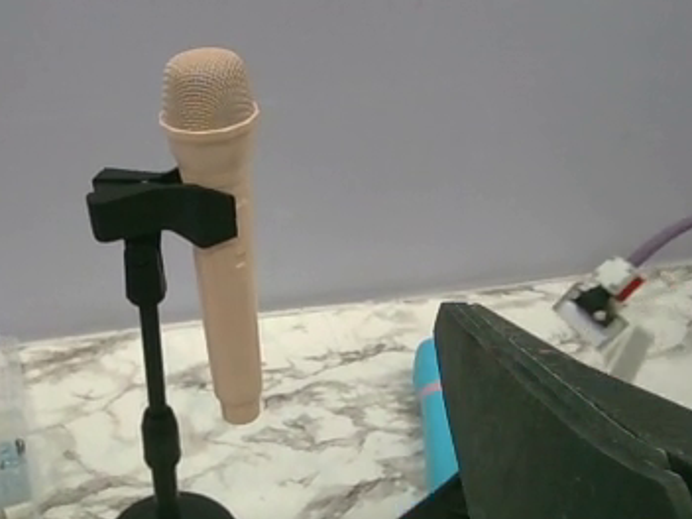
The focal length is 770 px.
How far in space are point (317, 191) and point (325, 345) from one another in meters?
0.154

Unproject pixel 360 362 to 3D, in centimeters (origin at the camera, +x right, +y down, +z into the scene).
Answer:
(1.2, 10.1, 76.8)

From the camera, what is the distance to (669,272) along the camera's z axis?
3.074 ft

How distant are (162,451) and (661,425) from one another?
440 mm

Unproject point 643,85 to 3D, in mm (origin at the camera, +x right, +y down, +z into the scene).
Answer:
(298, -176, 808)

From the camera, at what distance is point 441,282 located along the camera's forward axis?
2.871 ft

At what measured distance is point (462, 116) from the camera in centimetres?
76.8

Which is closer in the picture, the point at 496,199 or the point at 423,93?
the point at 423,93

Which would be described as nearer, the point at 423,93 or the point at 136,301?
the point at 136,301

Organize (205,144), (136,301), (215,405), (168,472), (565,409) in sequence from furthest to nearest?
(215,405)
(168,472)
(136,301)
(205,144)
(565,409)

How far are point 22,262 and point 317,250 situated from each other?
29.6 cm

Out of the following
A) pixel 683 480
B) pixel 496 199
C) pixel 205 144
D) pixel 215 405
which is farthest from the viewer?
pixel 496 199

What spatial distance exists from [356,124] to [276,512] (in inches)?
14.09

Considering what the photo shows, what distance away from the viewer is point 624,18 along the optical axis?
75.8 centimetres

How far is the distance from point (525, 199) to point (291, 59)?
309 mm

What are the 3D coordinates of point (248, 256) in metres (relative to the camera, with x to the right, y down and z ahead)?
(-0.054, -0.002, 0.421)

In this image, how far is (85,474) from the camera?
623mm

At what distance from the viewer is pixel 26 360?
73.2cm

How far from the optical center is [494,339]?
123mm

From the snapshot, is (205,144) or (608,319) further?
(608,319)

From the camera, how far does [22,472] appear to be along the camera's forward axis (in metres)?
0.580

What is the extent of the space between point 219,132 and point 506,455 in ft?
0.916

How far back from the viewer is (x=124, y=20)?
2.042 ft
